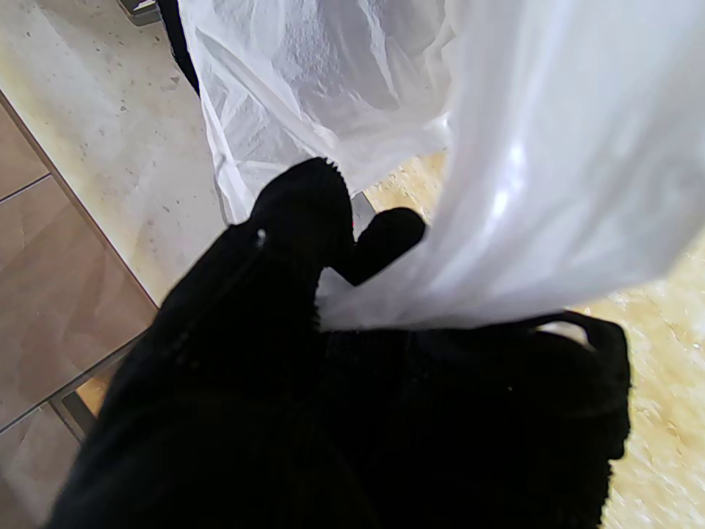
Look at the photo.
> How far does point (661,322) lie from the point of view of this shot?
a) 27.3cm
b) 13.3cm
a)
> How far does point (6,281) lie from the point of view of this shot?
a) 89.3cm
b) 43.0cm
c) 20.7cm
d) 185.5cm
b)
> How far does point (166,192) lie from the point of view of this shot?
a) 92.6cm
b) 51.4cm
b)
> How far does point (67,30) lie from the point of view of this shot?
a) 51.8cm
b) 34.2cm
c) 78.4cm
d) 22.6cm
a)
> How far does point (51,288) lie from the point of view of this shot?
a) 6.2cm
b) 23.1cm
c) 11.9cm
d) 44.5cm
d)
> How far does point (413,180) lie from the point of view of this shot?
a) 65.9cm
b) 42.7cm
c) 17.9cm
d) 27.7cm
b)
